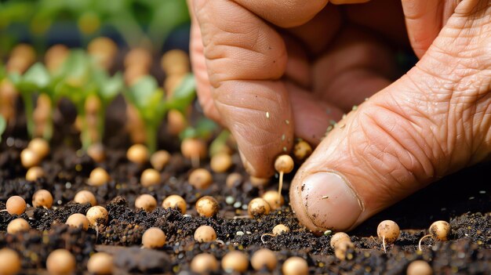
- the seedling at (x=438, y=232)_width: 0.6 cm.
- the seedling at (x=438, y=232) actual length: 1.1 cm.
